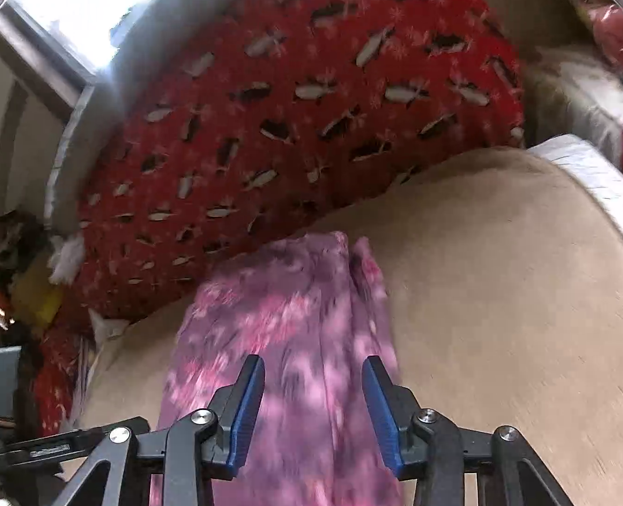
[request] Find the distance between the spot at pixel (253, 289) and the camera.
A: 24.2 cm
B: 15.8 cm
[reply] A: 24.2 cm
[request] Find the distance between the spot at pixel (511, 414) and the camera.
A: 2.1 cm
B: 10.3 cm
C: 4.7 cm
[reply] B: 10.3 cm
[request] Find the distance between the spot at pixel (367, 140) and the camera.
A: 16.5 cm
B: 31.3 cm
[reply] B: 31.3 cm
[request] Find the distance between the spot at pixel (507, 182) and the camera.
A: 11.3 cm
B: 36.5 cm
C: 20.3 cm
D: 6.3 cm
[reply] C: 20.3 cm
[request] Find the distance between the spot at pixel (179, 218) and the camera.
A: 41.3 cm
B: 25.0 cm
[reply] A: 41.3 cm
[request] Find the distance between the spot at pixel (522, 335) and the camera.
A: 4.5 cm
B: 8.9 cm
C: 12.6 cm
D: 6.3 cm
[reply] C: 12.6 cm
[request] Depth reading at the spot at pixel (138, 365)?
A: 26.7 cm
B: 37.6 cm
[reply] B: 37.6 cm
